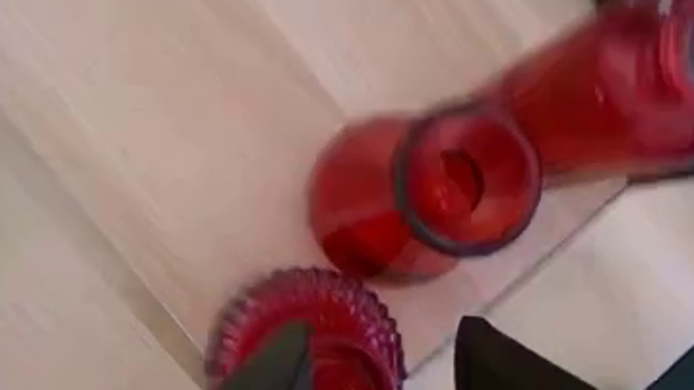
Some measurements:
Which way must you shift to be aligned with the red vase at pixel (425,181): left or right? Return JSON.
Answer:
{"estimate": "right"}
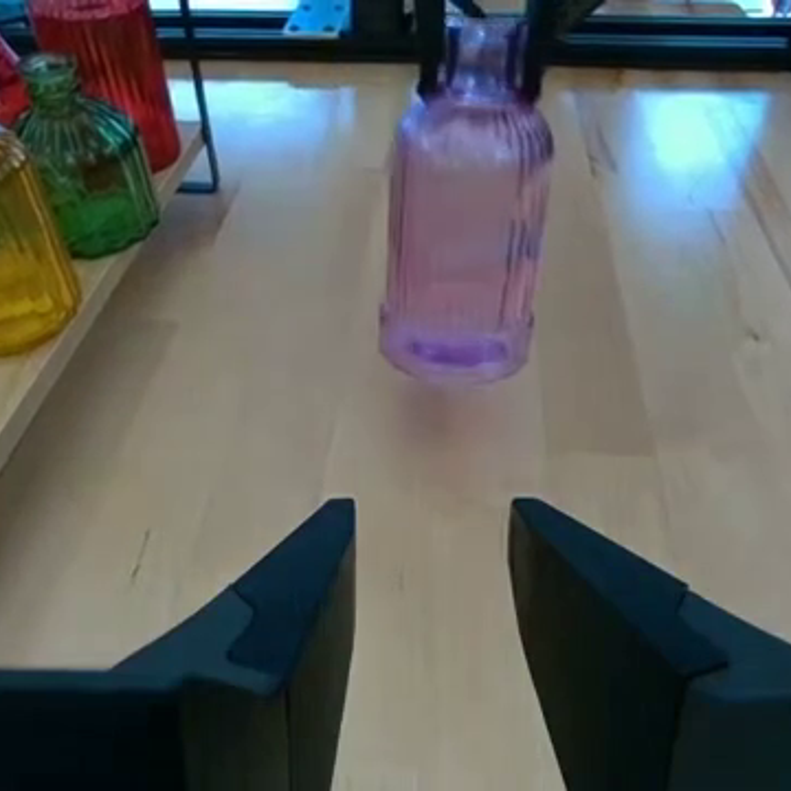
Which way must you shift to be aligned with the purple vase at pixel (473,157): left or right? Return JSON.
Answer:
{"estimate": "right"}
